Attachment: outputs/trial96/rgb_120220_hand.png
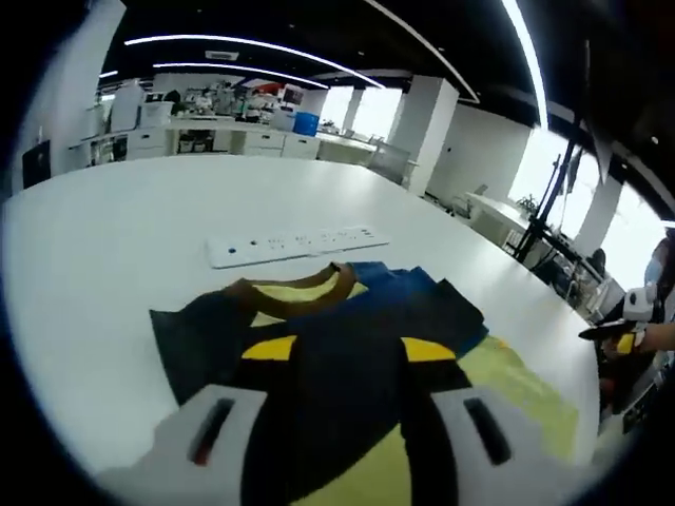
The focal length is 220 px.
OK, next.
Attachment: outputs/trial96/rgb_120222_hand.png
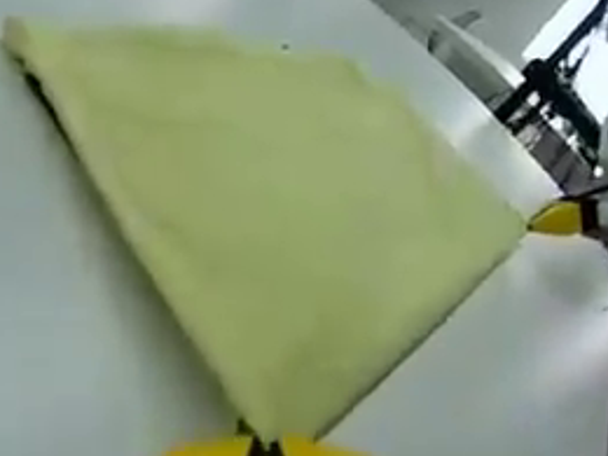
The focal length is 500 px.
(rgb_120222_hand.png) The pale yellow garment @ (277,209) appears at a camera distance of twenty-one centimetres.
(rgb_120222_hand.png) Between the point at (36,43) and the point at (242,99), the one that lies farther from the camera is the point at (242,99).
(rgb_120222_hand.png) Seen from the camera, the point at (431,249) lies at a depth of twenty-eight centimetres.
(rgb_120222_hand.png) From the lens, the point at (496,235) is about thirty-seven centimetres away.
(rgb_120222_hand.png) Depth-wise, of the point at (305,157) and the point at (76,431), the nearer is the point at (76,431).
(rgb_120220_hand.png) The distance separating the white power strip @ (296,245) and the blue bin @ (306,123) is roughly two hundred thirty-seven centimetres.
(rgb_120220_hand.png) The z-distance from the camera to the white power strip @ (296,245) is thirty centimetres.
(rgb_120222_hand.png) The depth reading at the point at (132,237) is fifteen centimetres.
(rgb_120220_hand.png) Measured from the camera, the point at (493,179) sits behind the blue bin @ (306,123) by one hundred sixty centimetres.
